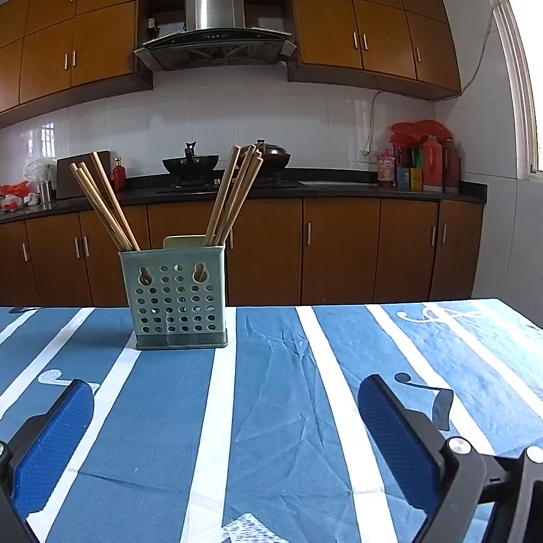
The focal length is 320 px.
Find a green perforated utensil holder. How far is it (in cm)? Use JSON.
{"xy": [174, 285], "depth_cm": 40.5}
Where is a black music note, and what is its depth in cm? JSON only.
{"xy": [444, 399], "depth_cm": 29.3}
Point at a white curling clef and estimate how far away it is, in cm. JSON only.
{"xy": [254, 541], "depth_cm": 17.7}
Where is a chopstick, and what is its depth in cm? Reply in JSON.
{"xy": [93, 196], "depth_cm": 32.7}
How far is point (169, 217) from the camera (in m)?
1.533
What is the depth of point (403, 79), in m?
1.399
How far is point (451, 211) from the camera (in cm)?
144.2
